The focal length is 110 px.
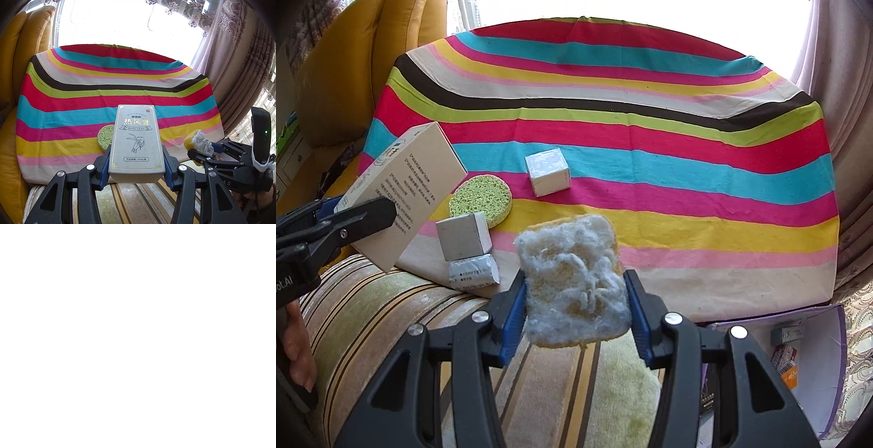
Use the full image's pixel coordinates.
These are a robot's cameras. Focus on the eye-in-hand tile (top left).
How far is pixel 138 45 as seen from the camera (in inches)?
21.68

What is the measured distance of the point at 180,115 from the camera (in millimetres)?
404

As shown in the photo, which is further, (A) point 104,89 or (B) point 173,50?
(B) point 173,50

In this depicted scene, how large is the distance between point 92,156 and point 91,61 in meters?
0.492

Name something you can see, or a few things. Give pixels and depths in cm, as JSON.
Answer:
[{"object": "grey rectangular box", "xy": [135, 139], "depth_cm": 10.3}, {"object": "striped cloth", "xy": [69, 106], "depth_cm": 29.1}]

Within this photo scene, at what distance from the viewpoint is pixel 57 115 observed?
25.5 cm

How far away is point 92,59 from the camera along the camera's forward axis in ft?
1.558

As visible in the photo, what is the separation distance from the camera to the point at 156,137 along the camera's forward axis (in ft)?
0.346

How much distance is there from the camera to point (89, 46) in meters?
0.435

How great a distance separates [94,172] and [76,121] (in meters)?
0.237

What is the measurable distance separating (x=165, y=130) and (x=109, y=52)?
499mm

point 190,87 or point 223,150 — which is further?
point 190,87

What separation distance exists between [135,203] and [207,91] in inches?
23.62

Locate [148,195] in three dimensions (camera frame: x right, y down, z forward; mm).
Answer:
(20, 125, 139)

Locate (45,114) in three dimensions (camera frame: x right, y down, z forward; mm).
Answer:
(-281, -16, 239)

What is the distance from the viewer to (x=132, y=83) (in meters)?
0.486

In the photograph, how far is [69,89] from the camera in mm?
340

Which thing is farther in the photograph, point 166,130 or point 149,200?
point 166,130
